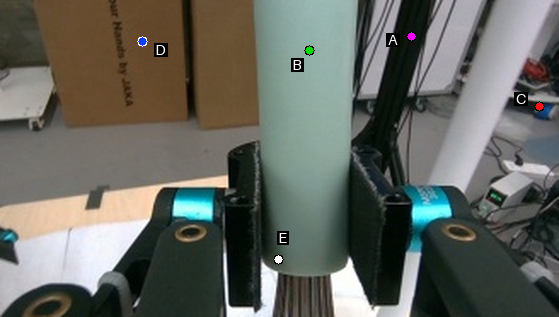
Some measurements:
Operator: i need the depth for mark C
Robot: Around 2.57 m.
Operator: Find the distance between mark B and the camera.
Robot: Its depth is about 0.08 m.
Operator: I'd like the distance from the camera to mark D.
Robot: About 1.77 m from the camera.
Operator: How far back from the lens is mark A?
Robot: It's about 1.21 m away.
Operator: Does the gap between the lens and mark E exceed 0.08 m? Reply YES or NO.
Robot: YES
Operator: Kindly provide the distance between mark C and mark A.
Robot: Approximately 1.90 m.
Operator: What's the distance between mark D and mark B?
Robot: Close to 1.90 m.
